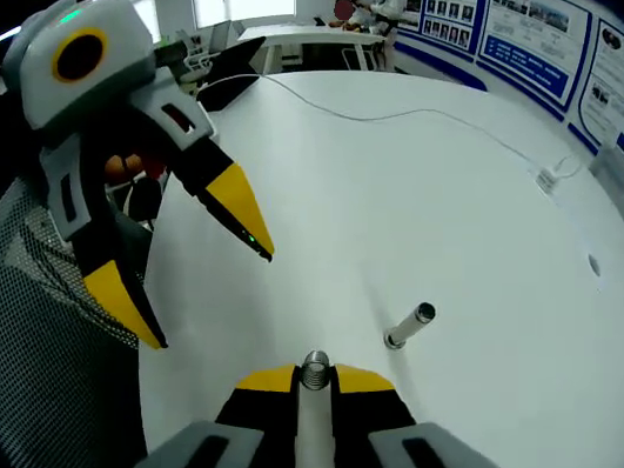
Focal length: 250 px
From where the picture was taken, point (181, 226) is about 23.2 centimeters away.
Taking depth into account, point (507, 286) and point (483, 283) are 3.3 centimeters apart.
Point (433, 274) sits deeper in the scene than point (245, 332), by 2.9 centimeters.
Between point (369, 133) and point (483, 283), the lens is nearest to point (483, 283).
